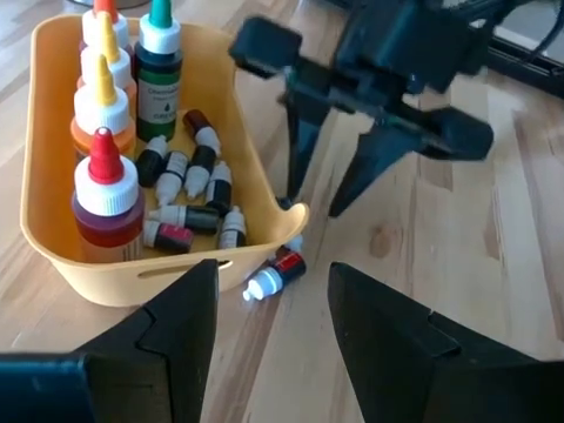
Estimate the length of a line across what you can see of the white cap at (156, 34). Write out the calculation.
Real size: about 2.5 cm
Edges: (140, 33), (180, 36)
Size in pixels = sqrt((180 - 140)^2 + (36 - 33)^2) = 40 px
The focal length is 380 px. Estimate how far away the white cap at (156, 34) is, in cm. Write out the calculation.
Depth = focal length * real size / size in pixels = 380 * 2.5 / 40 = 23.8 cm
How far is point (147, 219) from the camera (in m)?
0.261
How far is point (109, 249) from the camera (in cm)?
19.7
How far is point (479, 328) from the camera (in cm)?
28.9
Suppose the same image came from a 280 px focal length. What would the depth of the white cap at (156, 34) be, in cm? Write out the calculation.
Depth = focal length * real size / size in pixels = 280 * 2.5 / 40 = 17.5 cm
